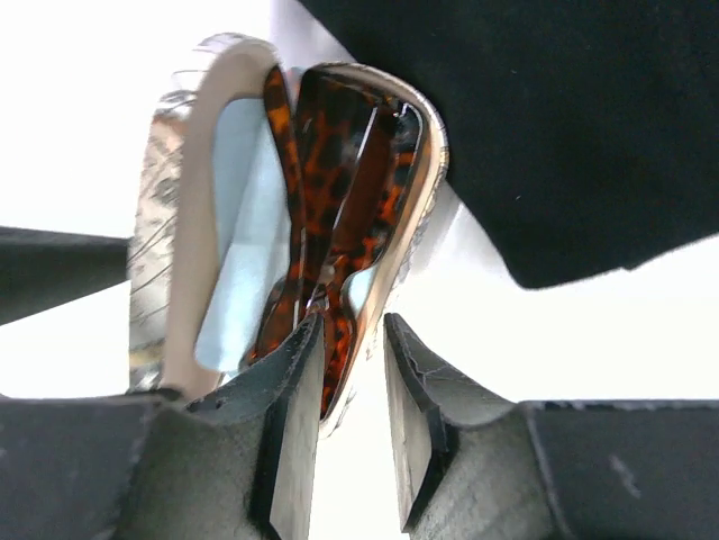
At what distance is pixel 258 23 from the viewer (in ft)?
0.515

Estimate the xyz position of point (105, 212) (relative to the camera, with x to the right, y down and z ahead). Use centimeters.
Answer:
(-13.6, -3.2, 23.2)

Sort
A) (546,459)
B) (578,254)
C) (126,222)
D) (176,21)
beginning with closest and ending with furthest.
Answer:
(546,459) < (578,254) < (176,21) < (126,222)

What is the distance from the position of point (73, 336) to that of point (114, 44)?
0.199 metres

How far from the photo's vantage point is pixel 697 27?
3.79 inches

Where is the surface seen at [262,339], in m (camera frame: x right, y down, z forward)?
(-0.035, 0.025, 0.160)

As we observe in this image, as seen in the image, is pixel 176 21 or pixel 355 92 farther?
pixel 176 21

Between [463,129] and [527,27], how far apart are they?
0.030 m

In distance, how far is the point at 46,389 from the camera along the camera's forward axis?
346 mm

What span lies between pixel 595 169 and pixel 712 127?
2.5cm

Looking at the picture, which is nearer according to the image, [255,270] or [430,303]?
[255,270]

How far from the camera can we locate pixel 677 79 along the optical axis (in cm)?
10.1

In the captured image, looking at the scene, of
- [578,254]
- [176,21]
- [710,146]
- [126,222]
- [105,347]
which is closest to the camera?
[710,146]

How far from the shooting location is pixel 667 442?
0.107ft

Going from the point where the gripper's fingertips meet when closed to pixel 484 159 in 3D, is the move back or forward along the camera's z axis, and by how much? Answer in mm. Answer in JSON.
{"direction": "back", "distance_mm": 21}

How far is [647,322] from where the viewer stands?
0.141 meters

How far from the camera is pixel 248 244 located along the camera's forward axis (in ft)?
0.485

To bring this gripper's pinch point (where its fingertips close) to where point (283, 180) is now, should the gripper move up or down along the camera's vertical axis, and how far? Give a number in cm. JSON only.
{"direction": "up", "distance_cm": 4.5}

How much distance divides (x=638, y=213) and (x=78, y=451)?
4.99 inches

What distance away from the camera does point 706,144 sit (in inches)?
4.02

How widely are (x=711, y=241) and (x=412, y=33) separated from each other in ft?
0.343

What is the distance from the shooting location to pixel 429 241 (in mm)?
162

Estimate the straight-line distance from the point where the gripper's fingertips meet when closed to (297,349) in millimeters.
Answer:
44

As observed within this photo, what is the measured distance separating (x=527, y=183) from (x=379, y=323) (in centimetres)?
7.0

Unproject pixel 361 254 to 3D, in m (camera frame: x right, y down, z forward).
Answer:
(0.001, -0.006, 0.149)

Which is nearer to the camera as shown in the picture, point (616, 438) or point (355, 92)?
point (616, 438)

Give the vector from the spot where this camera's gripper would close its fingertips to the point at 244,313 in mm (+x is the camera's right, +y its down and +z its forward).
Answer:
(-39, -2, 7)
